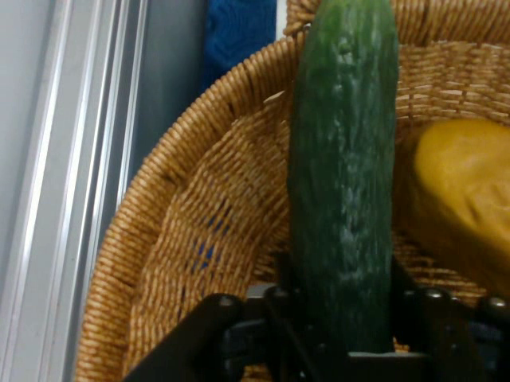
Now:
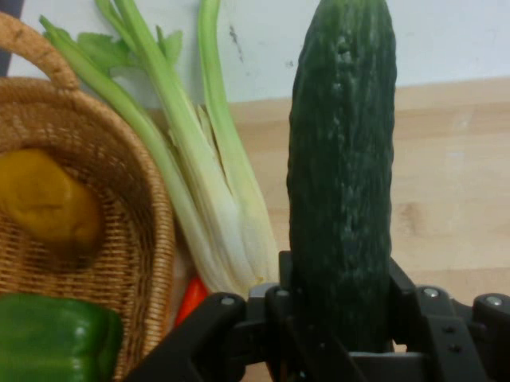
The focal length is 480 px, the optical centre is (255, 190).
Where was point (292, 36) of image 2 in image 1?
out of view
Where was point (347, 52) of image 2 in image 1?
moved
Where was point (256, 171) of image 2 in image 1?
out of view
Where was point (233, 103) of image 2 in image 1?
out of view
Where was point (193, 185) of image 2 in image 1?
out of view
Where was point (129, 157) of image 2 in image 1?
out of view
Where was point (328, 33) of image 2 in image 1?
moved
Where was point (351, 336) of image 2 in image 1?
moved
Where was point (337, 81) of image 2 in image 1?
moved
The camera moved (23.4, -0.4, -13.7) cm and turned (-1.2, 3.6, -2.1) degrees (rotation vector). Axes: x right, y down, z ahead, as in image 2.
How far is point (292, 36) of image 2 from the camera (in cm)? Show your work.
Match in image 1: out of view, so can't triangulate
Depth by eye: about 42.0 cm
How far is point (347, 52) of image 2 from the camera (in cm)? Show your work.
Match in image 1: it moved, so can't triangulate
Depth by eye: about 12.8 cm
